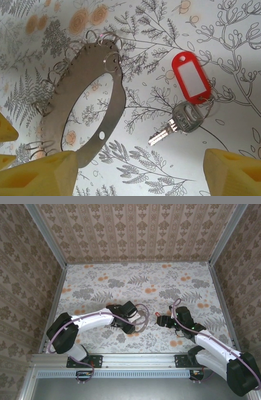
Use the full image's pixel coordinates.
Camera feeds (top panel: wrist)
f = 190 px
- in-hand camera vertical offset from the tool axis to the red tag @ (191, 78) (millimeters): 13 up
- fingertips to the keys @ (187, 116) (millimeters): 72
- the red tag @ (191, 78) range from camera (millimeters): 156
